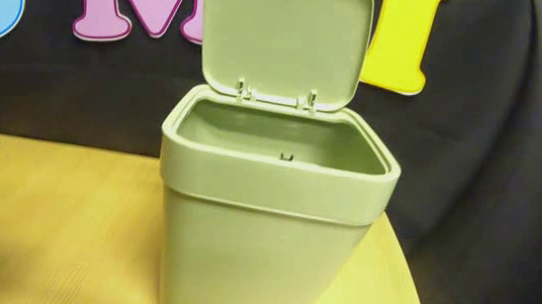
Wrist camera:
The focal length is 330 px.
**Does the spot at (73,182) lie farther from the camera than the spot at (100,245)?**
yes

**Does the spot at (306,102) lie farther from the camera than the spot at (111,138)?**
no

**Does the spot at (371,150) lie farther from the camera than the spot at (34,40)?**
no

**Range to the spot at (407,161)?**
Around 70.6cm.

